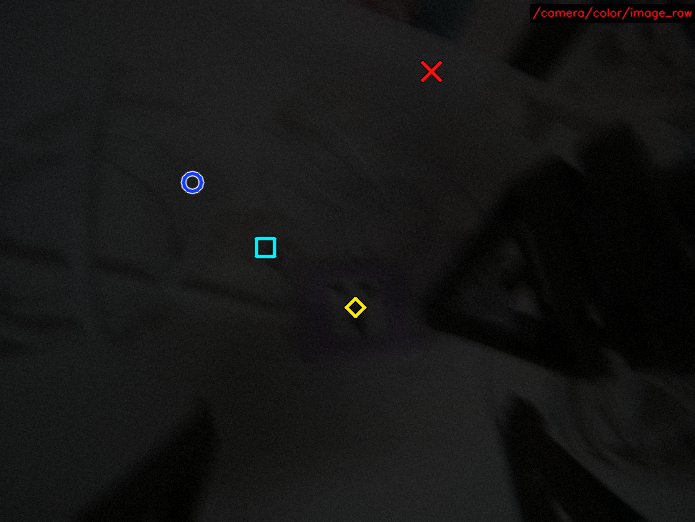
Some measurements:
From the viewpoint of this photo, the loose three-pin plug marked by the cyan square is 191 mm away.
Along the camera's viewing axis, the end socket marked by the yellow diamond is 179 mm out.
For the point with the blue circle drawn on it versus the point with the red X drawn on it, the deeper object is the point with the red X drawn on it.
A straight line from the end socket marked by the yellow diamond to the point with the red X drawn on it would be 349 mm long.
